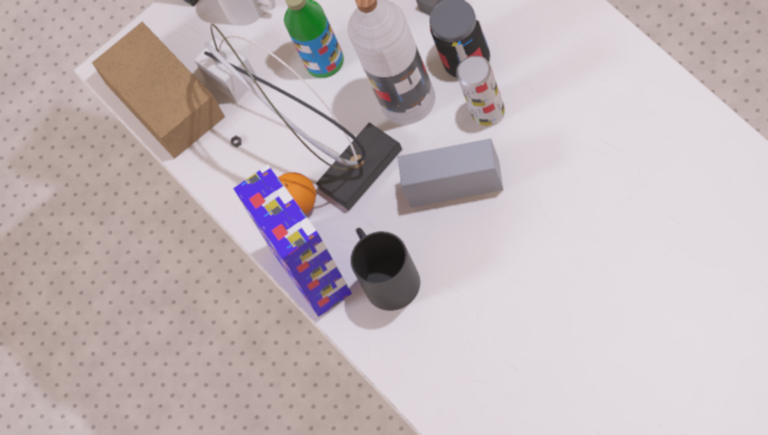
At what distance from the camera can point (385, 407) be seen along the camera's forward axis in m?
4.26

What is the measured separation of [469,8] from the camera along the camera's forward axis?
3.45 meters

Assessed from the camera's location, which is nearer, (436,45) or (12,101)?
(436,45)

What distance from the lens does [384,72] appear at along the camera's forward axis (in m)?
3.38

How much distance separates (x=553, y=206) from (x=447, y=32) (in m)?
0.31

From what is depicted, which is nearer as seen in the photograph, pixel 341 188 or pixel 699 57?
pixel 341 188

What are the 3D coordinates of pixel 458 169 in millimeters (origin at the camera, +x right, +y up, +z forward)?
(111, 72, 3395)

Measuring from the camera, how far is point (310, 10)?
346.3 cm

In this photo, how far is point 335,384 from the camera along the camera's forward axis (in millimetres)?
4300

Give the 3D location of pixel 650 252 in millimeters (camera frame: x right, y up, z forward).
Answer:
(393, -51, 3356)

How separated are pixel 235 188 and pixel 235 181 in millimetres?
260

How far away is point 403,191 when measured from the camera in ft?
11.44

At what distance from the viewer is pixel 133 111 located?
3.61 meters

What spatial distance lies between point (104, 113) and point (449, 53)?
137.2cm

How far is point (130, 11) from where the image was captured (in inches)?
187.44

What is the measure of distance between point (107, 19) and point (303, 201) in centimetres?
144.1

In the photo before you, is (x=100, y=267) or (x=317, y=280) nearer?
(x=317, y=280)

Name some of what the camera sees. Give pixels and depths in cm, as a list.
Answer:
- mug [385,270]: 343.0 cm
